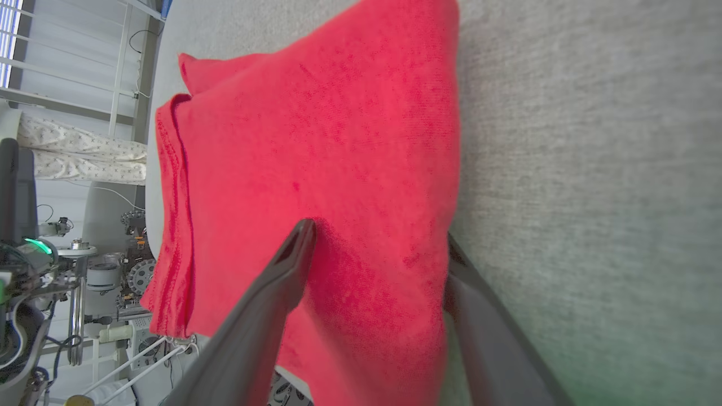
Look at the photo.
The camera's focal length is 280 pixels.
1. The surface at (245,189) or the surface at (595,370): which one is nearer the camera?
The surface at (595,370).
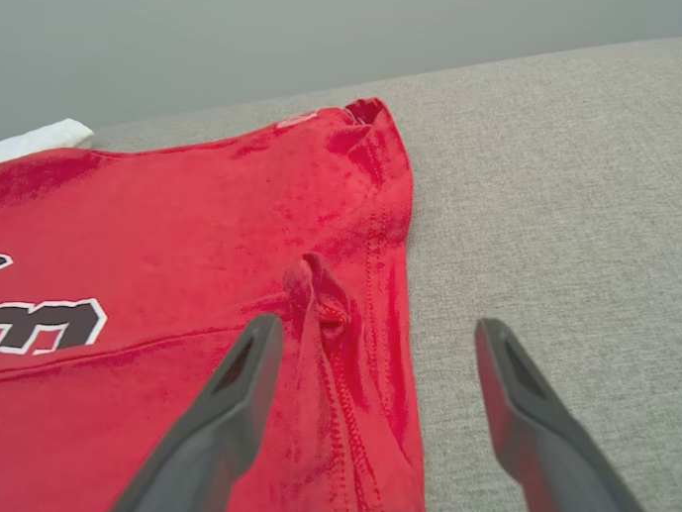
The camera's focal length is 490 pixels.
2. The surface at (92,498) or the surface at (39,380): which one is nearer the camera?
The surface at (92,498).
